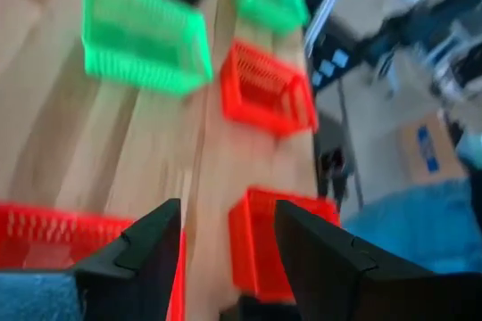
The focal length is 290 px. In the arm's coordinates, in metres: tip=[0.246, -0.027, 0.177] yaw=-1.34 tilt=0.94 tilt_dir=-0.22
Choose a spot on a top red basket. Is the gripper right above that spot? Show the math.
Top red basket: pixel (22, 236)
Spot straight below the gripper: (105, 268)
Error right in the picture ≈ -0.072 m
Error up in the picture ≈ 0.020 m
Picture right, in the arm's axes = (cos(yaw), sin(yaw)) = (cos(-1.34), sin(-1.34)) = (0.229, -0.973)
Picture up, in the arm's axes = (-sin(yaw), cos(yaw)) = (0.973, 0.229)
Move = error right × picture right + error up × picture up = -0.072 × (0.229, -0.973) + 0.020 × (0.973, 0.229) = (0.003, 0.075) m
Target = tip + move = (0.246, -0.027) + (0.003, 0.075) = (0.249, 0.048) m
Length of the move = √(0.003² + 0.075²) = 0.075 m
Lined up (within 0.02 m)? 0.075 ≥ 0.02, so no
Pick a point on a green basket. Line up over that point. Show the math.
Green basket: pixel (144, 35)
Spot straight below the gripper: (105, 268)
Error right in the picture ≈ 0.004 m
Error up in the picture ≈ 0.304 m
Picture right, in the arm's axes = (cos(yaw), sin(yaw)) = (cos(-1.34), sin(-1.34)) = (0.229, -0.973)
Picture up, in the arm's axes = (-sin(yaw), cos(yaw)) = (0.973, 0.229)
Move = error right × picture right + error up × picture up = 0.004 × (0.229, -0.973) + 0.304 × (0.973, 0.229) = (0.297, 0.066) m
Target = tip + move = (0.246, -0.027) + (0.297, 0.066) = (0.543, 0.039) m
Length of the move = √(0.297² + 0.066²) = 0.304 m
Lined up before moving (within 0.02 m)? 0.304 ≥ 0.02, so no
